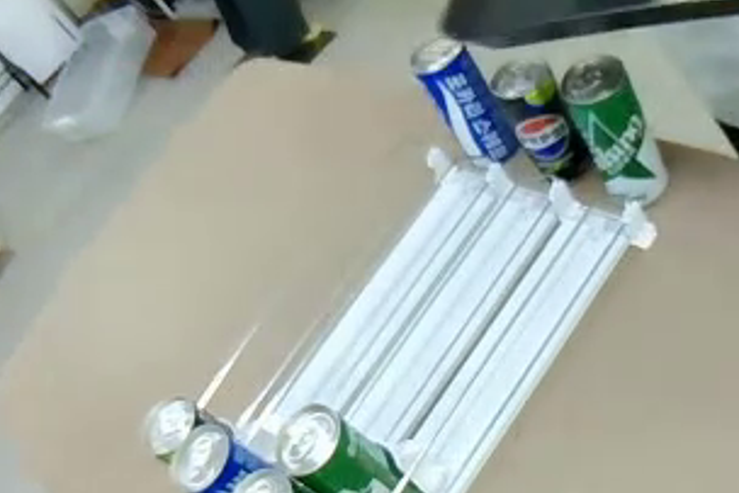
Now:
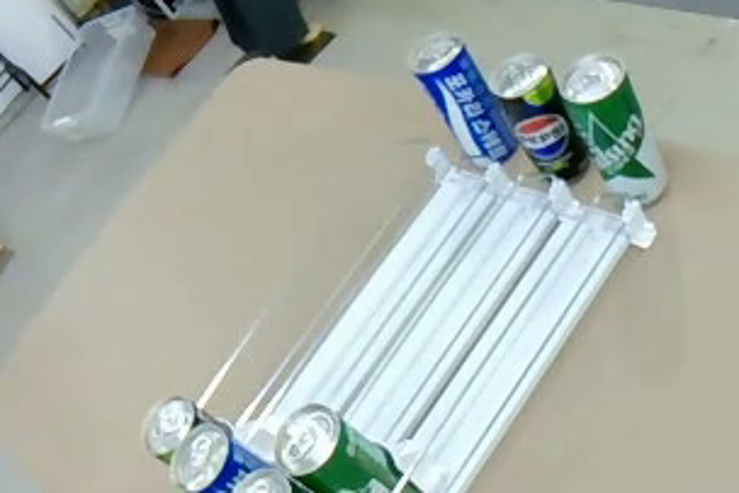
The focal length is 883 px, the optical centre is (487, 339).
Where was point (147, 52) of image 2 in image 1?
[147, 51]
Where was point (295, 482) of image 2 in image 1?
[296, 482]
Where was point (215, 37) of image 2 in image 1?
[215, 37]
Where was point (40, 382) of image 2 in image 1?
[40, 382]
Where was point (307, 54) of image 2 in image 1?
[308, 54]
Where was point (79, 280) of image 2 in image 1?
[79, 280]
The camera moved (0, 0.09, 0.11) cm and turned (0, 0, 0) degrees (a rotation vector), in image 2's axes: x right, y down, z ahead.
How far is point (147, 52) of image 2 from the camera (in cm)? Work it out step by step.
Same point in image 1: (147, 51)
Lens distortion: too large to triangulate
Depth ≈ 320.4 cm
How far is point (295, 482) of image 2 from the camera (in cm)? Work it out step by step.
Same point in image 1: (296, 482)
Lens distortion: small
With the camera's turn undone = (296, 482) rotated by (0, 0, 0) degrees = (296, 482)
Parallax in x = 296 - 295 = 1 px, too small to triangulate
Depth ≈ 54.9 cm
